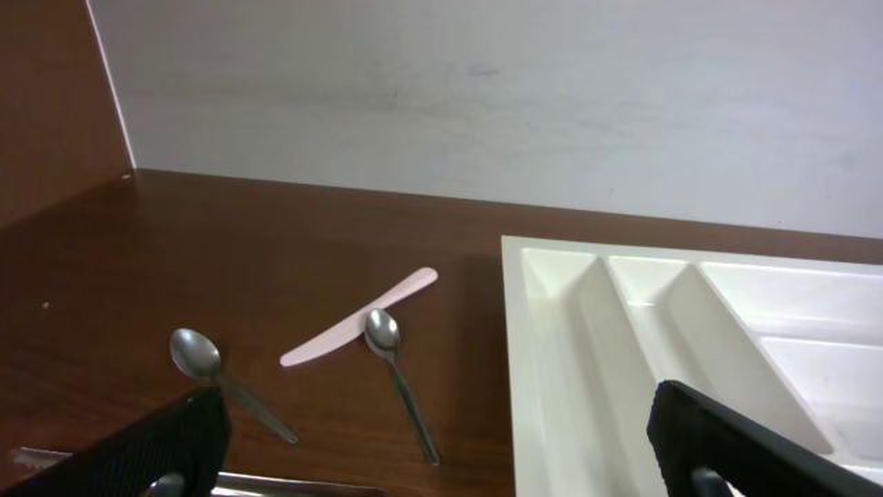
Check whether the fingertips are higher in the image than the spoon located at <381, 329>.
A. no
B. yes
A.
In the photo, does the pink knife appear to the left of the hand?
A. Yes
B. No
A.
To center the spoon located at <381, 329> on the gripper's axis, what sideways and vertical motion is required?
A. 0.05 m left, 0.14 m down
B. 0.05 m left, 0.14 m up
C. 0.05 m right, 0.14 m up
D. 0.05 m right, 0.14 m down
A.
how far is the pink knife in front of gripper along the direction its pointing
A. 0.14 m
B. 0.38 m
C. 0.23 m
C.
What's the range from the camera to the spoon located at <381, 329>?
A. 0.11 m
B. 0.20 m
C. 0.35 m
C.
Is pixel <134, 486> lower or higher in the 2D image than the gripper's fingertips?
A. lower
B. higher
A.
